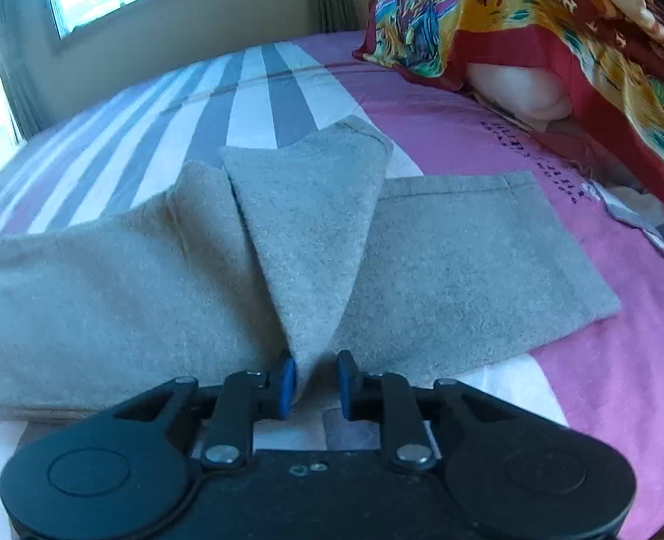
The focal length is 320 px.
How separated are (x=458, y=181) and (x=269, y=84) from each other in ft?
1.415

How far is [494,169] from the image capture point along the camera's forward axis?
288 mm

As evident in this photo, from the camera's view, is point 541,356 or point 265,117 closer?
point 541,356

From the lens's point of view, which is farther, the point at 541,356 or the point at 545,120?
the point at 545,120

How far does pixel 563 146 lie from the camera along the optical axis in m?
0.306

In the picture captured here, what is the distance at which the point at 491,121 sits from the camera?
0.367 meters

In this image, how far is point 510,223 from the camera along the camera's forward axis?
0.233 metres

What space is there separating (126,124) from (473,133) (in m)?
0.678

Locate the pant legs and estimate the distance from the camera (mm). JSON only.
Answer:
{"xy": [459, 259], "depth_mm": 209}

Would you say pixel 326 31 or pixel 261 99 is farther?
pixel 326 31

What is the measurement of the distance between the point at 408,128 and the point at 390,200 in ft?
0.515

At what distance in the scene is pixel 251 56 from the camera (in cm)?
83.0

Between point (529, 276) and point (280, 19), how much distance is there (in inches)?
79.08

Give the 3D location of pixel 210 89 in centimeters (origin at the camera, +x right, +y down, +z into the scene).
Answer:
(-25.7, -39.7, 59.5)

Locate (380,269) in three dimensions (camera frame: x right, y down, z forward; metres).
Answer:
(0.028, 0.000, 0.187)

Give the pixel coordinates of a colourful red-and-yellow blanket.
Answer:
(546,45)

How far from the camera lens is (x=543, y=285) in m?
0.190

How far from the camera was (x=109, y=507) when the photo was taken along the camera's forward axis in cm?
3.3

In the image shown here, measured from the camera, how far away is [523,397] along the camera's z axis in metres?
0.142

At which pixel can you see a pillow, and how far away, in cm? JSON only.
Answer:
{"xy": [520, 90], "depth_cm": 30.1}
